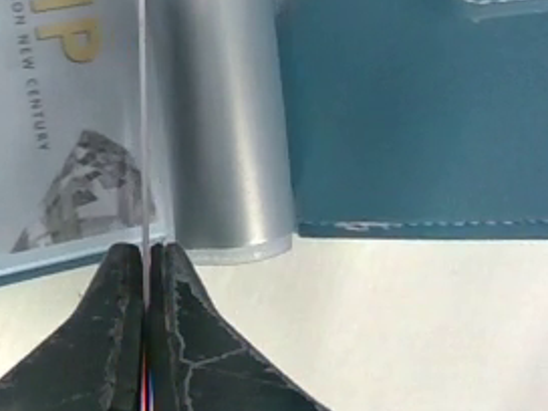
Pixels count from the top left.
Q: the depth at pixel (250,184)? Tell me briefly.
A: From the lens, pixel (250,184) is about 166 mm away.
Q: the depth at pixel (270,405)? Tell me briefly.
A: From the lens, pixel (270,405) is about 82 mm away.
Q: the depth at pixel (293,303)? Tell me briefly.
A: From the lens, pixel (293,303) is about 227 mm away.
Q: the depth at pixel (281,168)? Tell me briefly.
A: From the lens, pixel (281,168) is about 169 mm away.
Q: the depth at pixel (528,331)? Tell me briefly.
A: From the lens, pixel (528,331) is about 264 mm away.
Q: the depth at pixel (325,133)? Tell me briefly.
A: From the lens, pixel (325,133) is about 170 mm away.
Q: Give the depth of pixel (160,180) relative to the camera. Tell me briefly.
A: In this image, the depth of pixel (160,180) is roughly 174 mm.
